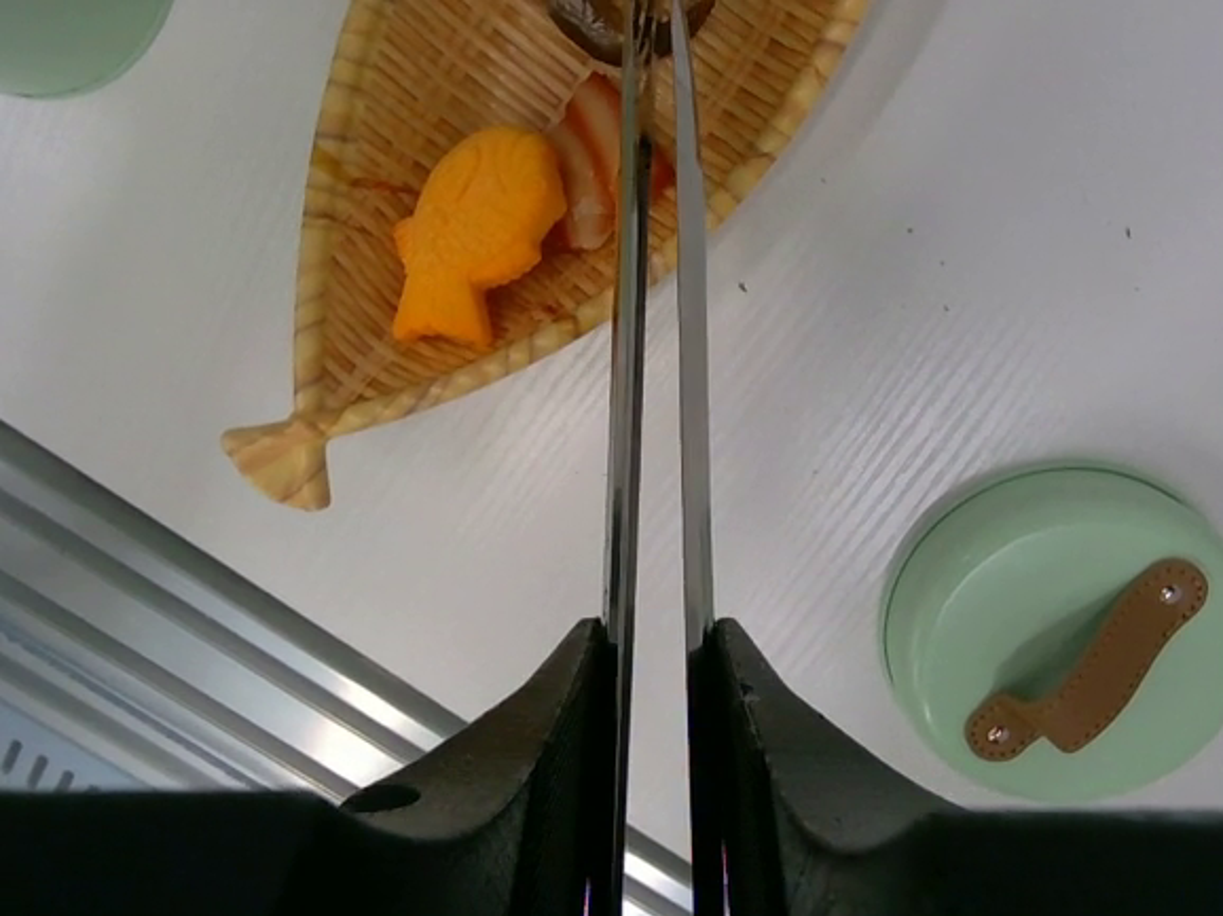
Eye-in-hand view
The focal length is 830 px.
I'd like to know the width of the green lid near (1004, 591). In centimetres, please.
Approximately 10.2 centimetres

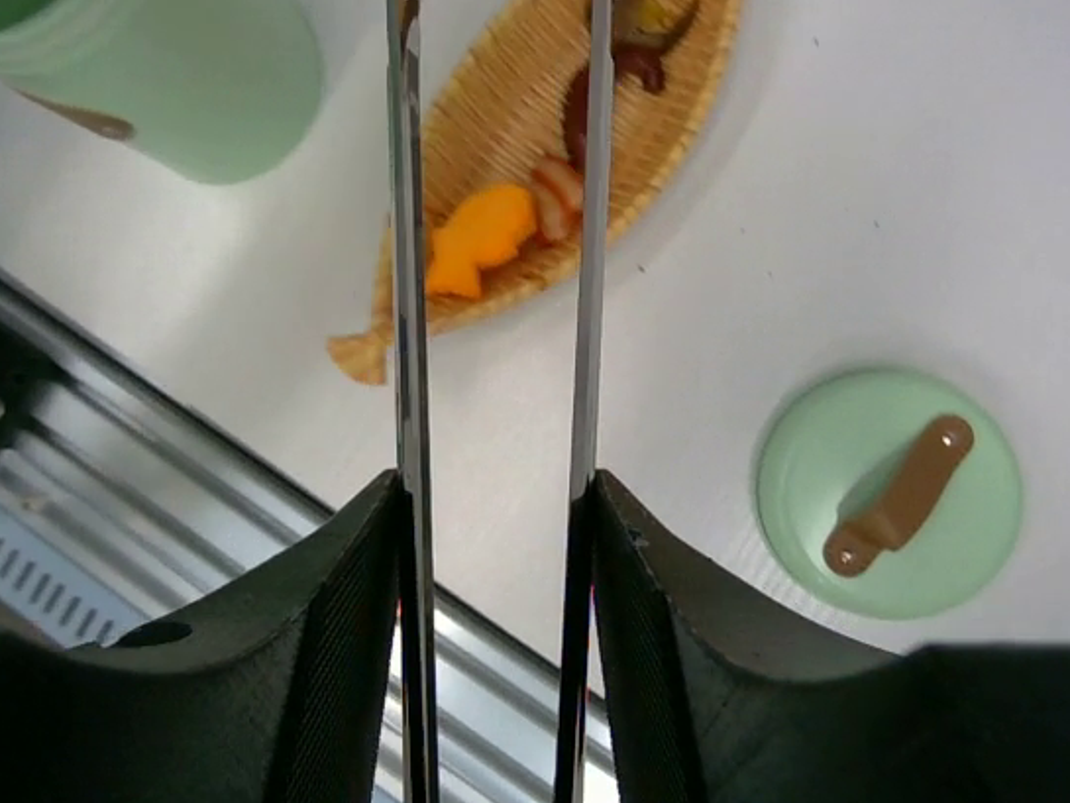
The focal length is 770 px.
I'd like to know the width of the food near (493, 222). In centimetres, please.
Approximately 3.2 centimetres

